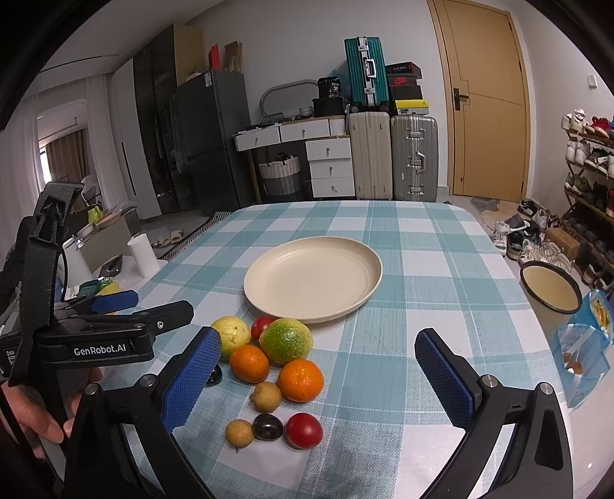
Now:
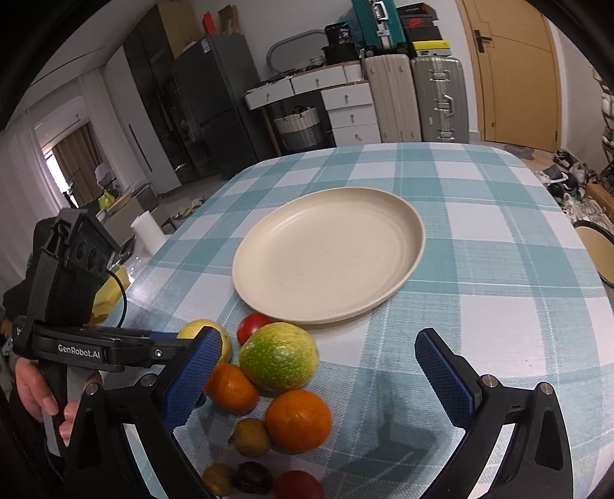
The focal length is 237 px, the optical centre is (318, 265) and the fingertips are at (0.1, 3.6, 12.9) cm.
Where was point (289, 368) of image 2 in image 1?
[296, 342]
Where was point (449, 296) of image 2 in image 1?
[398, 310]
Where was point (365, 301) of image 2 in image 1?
[340, 309]
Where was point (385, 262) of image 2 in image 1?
[354, 288]
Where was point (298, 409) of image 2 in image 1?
[303, 371]
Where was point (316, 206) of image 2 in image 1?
[306, 248]
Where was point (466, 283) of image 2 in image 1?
[412, 302]
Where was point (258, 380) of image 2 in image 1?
[274, 352]
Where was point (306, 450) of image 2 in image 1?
[307, 400]
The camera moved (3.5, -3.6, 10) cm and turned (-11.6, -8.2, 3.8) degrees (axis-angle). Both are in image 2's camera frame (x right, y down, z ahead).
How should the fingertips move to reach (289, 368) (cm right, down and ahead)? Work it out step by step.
In image 1: (296, 342)
Lens distortion: small
With the camera's turn undone = (296, 342) rotated by (11.6, 8.2, -3.8) degrees = (334, 292)
Disparity in y = 292 - 368 = -76 px
Pixels from centre = 292 - 265 = 27 px
Depth = (focal length × move down - pixels from centre × move ahead) / disparity = (237 × (-3.6) - 27 × 10) / (-76) = (-853.2 - 270) / (-76) = -1123.2 / (-76) = 14.8 cm
Right of the camera ≈ -1.9 cm
Down from the camera ≈ 6.9 cm
From the fingertips = (right, down, depth) - fingertips = (-1.9, 6.9, 14.8) - (0.1, 3.6, 12.9) = (-2.0, 3.3, 1.9) cm
Between the fingers? no
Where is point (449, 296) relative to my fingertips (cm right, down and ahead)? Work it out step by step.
In image 1: (398, 310)
Lens distortion: large, but it mostly cancels out here
With the camera's turn undone = (398, 310) rotated by (11.6, 8.2, -3.8) degrees = (438, 256)
Disparity in y = 256 - 296 = -40 px
Pixels from centre = 256 - 265 = -9 px
Depth = (focal length × move down - pixels from centre × move ahead) / disparity = (237 × (-3.6) - (-9) × 10) / (-40) = (-853.2 - (-90)) / (-40) = -763.2 / (-40) = 19.1 cm
Right of the camera ≈ 12.0 cm
Down from the camera ≈ 2.8 cm
From the fingertips = (right, down, depth) - fingertips = (12.0, 2.8, 19.1) - (0.1, 3.6, 12.9) = (11.9, -0.8, 6.2) cm
Between the fingers? no
